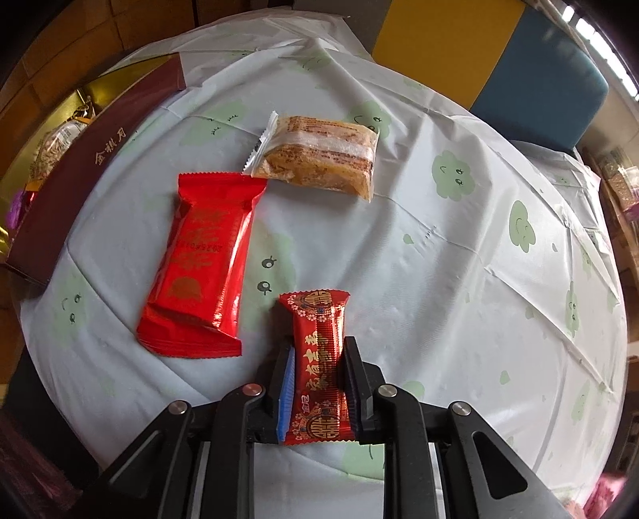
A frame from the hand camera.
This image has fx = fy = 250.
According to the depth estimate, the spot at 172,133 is 163 mm from the camera.
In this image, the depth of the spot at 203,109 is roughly 175 mm.
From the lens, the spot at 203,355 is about 114 mm away.
